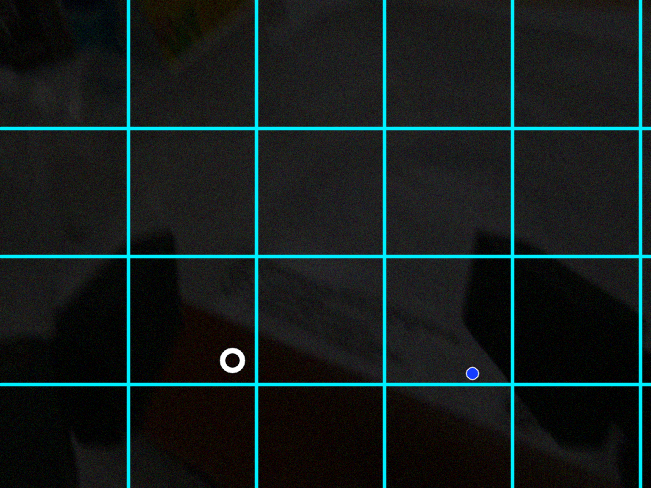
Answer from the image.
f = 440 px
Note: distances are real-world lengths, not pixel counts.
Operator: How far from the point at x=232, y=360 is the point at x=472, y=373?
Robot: It's about 10.3 cm.
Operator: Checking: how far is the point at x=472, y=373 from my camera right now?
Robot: I'd estimate 19.2 cm.
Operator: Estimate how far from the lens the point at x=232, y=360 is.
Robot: 15.1 cm or so.
